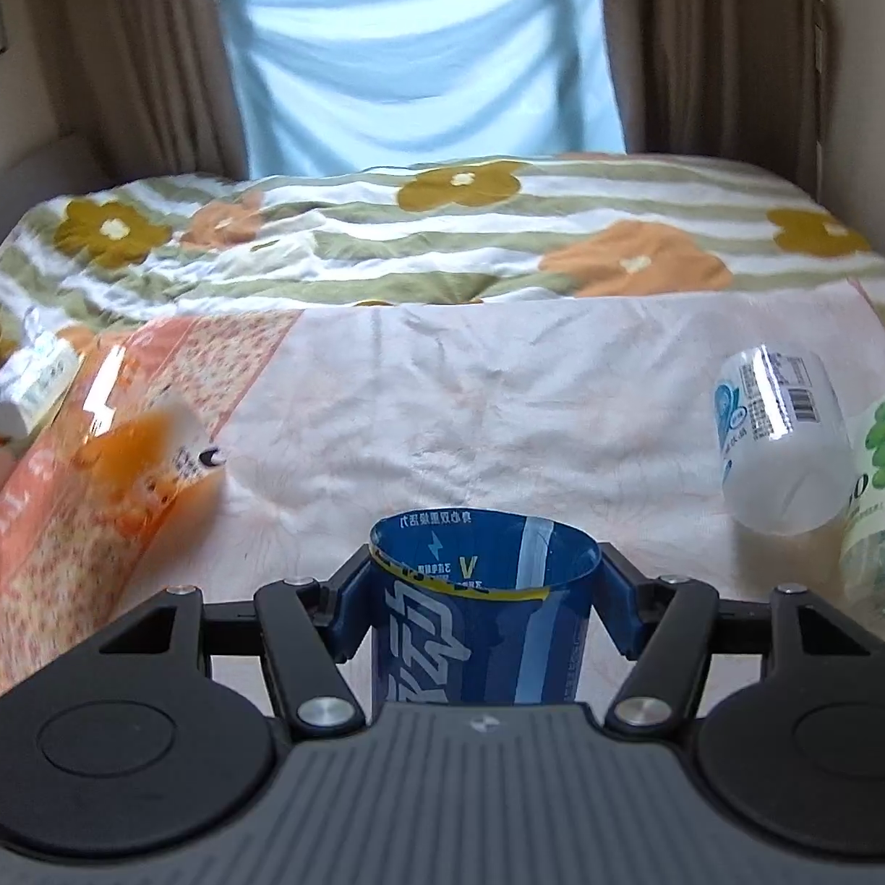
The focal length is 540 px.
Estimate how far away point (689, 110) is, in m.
1.150
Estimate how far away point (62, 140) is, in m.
1.103
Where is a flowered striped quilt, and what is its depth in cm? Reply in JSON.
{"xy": [577, 226], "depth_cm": 87.0}
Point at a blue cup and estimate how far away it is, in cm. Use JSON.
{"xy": [481, 614], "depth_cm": 10.3}
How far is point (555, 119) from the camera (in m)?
1.355
